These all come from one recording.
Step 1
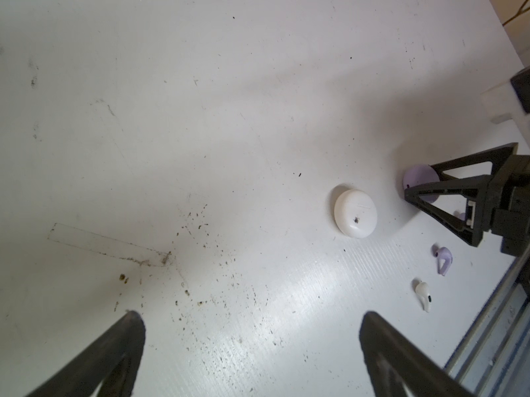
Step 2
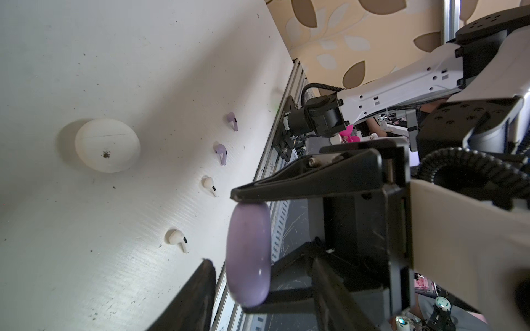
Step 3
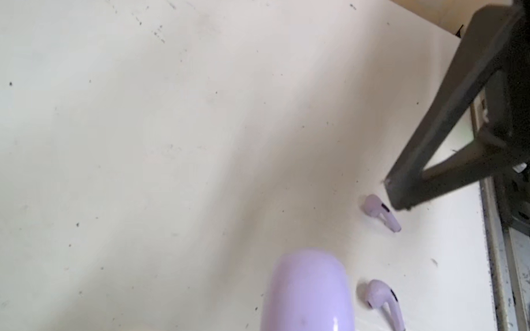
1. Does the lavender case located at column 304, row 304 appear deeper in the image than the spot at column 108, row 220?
No.
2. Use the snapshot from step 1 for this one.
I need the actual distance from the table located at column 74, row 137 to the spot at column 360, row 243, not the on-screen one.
28.4 centimetres.
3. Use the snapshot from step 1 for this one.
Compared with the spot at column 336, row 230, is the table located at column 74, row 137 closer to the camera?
Yes.
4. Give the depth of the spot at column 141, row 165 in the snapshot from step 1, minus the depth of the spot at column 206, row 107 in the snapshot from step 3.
-12.1 centimetres.
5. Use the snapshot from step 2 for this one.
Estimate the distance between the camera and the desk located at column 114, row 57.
20.2 centimetres.
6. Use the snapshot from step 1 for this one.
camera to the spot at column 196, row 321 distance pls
17.7 centimetres.
